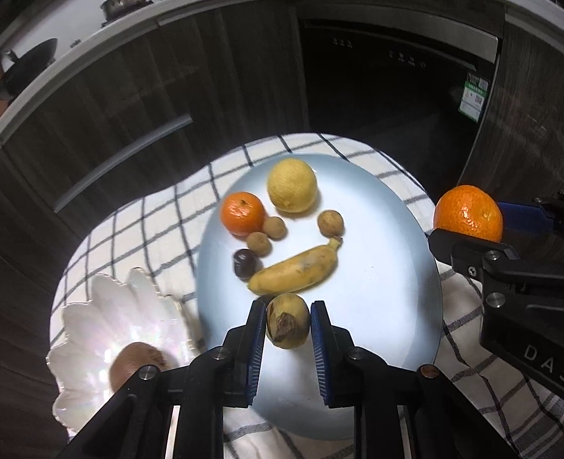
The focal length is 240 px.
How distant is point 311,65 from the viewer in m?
0.644

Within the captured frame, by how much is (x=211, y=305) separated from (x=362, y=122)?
2.048 ft

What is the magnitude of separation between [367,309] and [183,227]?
0.238 meters

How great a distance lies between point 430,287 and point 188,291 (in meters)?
0.244

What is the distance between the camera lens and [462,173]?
0.393m

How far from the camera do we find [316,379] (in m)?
0.170

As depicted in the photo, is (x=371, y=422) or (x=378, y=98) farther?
(x=378, y=98)

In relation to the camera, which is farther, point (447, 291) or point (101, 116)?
point (101, 116)

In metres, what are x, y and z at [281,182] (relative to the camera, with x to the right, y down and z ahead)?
(-0.001, -0.048, 0.242)

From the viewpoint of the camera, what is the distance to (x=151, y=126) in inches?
24.52

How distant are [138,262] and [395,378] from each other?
31.3 cm

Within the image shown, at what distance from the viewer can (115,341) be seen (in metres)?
0.203

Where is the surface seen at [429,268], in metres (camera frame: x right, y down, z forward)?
(0.136, 0.035, 0.193)

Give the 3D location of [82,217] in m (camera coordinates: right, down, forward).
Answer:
(-0.718, -0.060, 0.649)

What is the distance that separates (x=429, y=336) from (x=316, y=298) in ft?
0.357

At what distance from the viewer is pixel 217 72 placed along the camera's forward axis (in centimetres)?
61.1

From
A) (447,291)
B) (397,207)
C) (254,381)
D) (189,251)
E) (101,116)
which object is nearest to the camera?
(254,381)

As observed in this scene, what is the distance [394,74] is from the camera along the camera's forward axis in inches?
16.29

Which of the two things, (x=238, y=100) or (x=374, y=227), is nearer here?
(x=374, y=227)

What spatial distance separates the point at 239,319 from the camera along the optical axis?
0.208 m

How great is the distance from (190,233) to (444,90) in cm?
50.2

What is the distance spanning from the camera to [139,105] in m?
0.556

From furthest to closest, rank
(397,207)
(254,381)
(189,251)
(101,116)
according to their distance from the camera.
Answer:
(101,116) > (189,251) > (397,207) > (254,381)
